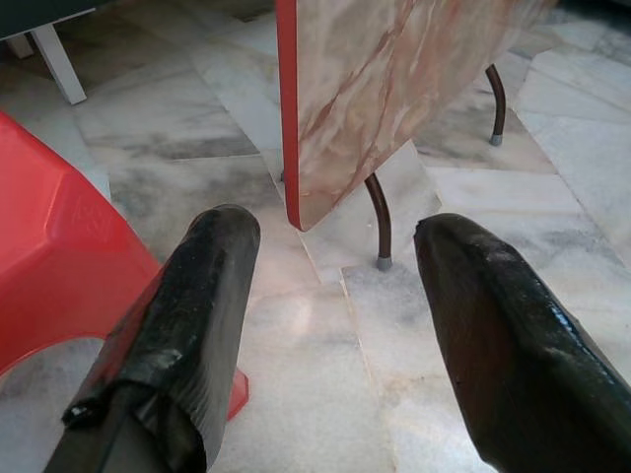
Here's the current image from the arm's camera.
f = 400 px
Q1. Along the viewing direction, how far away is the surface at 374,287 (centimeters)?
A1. 69.0 cm

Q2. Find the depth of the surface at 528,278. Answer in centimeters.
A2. 6.5 cm

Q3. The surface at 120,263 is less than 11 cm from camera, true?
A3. no

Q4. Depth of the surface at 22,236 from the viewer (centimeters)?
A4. 19.0 cm

